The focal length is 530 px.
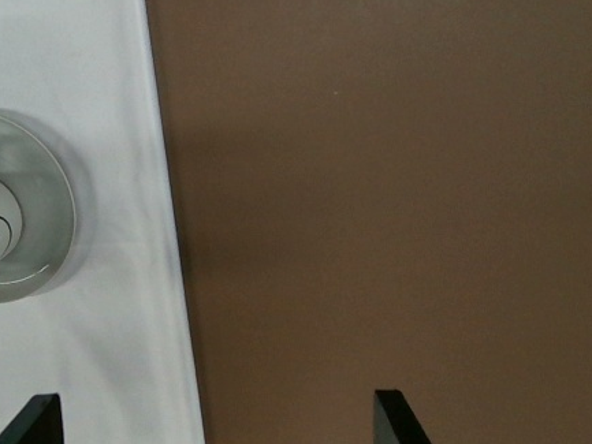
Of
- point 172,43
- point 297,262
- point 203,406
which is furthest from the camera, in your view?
point 203,406

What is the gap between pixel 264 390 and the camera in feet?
1.78

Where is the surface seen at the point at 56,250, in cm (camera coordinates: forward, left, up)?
(48.6, 22.7, -2.7)

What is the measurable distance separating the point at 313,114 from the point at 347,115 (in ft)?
0.10

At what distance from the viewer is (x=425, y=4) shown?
17.63 inches

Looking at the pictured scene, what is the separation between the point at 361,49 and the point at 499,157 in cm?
15.7

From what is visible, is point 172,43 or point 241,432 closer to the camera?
point 172,43

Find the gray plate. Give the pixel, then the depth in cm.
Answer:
[48, 200], 47.4 cm

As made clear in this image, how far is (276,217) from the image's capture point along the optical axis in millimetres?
493

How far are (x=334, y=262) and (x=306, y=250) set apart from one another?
0.03 m

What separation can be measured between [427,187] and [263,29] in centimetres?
20.3

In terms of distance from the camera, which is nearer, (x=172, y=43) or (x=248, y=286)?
(x=172, y=43)

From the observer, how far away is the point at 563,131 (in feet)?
1.58

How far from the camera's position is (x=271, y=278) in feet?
1.67

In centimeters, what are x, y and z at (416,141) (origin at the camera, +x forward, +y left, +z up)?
(47.9, -10.6, 7.2)

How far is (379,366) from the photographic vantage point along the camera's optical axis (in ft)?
1.77

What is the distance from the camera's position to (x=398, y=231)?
50.1 centimetres

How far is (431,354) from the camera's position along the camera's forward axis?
0.54m
